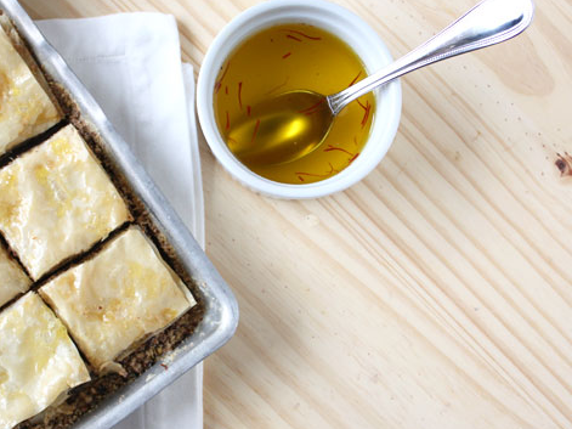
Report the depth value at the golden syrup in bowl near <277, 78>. That's 47 cm.
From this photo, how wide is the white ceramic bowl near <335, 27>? About 9 cm across.
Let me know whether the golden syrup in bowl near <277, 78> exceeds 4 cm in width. Yes.
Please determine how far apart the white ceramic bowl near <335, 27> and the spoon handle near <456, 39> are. Just about 5 cm.
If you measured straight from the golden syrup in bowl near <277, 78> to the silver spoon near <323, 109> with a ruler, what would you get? Roughly 3 cm.
